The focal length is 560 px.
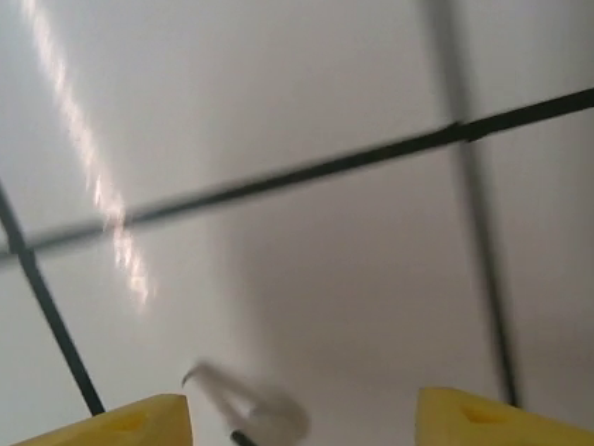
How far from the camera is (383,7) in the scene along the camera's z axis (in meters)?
0.106

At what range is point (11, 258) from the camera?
0.413ft

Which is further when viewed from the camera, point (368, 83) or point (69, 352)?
point (69, 352)

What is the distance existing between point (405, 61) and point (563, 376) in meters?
0.084

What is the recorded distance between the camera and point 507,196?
4.67 inches

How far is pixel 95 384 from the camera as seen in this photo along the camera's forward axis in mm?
137

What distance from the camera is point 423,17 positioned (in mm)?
107

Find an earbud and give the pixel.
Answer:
(261, 435)

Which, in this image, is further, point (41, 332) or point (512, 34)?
point (41, 332)

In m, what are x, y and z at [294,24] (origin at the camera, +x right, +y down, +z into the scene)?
(-0.001, -0.039, 0.108)

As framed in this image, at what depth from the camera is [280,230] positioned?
0.122m

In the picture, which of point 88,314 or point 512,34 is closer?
point 512,34

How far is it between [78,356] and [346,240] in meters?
0.071

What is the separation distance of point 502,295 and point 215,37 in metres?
0.084

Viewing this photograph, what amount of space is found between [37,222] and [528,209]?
0.107 metres

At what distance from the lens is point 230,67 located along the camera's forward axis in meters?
0.111

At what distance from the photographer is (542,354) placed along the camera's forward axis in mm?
132

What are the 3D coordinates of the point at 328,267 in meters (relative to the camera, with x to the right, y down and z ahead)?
(0.007, 0.010, 0.125)
